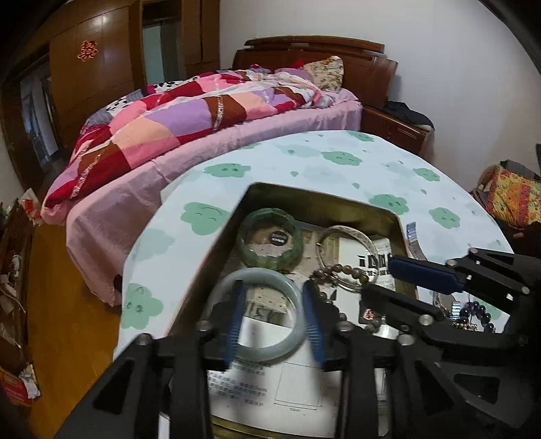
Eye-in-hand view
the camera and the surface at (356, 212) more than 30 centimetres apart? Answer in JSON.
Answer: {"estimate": false}
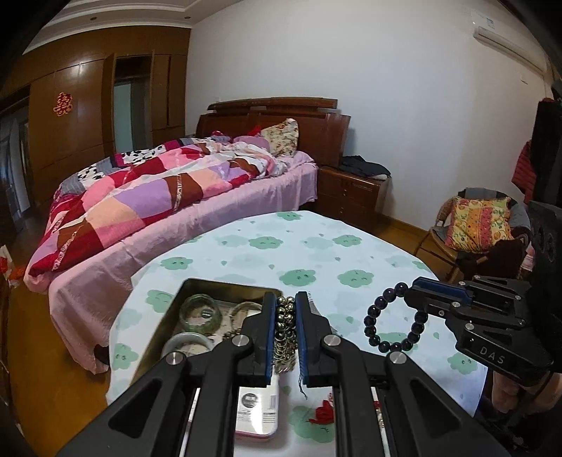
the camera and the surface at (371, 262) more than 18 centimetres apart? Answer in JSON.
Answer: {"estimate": true}
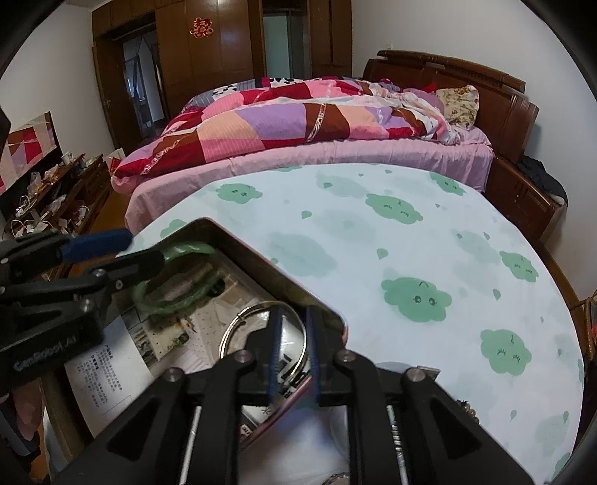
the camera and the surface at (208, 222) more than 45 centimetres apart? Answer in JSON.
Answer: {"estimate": false}
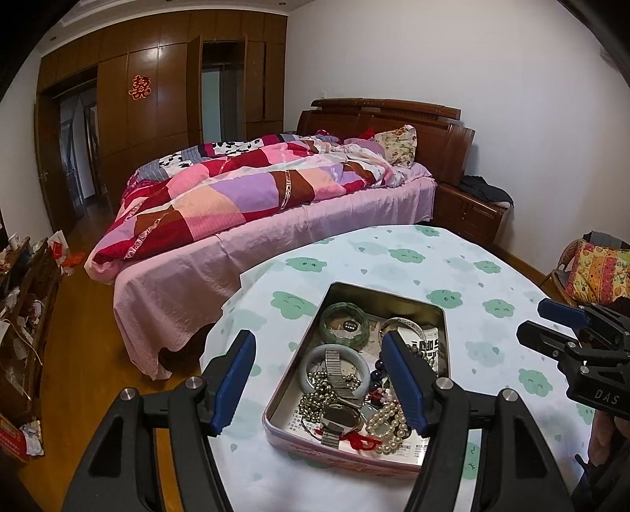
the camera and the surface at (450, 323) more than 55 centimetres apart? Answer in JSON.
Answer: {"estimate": false}
